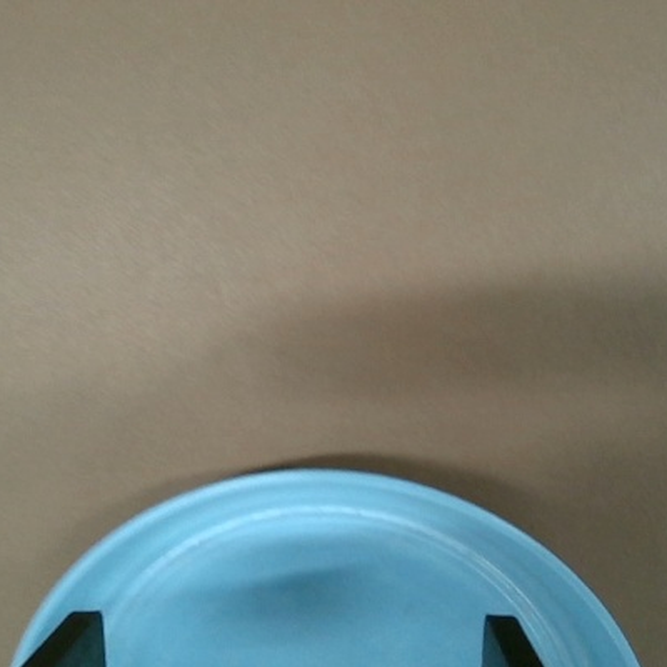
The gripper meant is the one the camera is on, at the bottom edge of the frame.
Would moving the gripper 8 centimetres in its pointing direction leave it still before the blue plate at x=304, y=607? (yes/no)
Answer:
No
